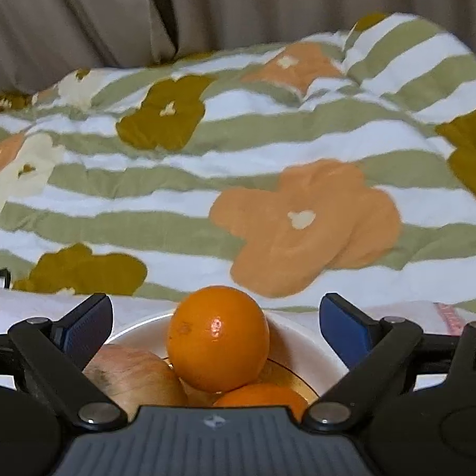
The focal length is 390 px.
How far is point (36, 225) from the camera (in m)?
0.76
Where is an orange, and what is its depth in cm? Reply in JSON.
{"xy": [217, 339], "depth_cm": 18.5}
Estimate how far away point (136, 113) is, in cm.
94.0
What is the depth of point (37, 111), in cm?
124.5
